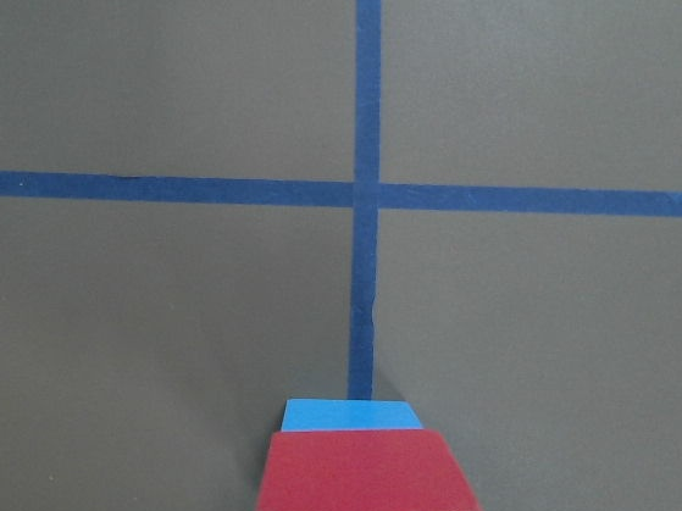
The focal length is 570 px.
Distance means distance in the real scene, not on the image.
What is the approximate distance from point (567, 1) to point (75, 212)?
8.42 inches

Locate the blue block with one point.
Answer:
(349, 416)

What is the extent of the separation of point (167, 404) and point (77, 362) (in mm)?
40

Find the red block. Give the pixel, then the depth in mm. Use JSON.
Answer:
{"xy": [364, 493], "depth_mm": 132}

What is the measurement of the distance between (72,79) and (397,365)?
0.565 feet

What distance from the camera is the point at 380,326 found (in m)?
0.23

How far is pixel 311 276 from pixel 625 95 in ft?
0.48

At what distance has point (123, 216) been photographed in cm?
22.3

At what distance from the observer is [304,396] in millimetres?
226

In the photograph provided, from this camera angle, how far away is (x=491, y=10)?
0.23m

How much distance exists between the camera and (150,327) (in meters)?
0.22

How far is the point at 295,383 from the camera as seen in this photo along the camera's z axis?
226 mm

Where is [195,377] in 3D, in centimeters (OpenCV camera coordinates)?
(-5.8, 4.9, 22.5)

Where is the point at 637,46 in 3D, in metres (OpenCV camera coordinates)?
(0.119, -0.084, 0.232)

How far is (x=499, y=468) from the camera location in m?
0.23

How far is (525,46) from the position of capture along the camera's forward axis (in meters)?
0.23
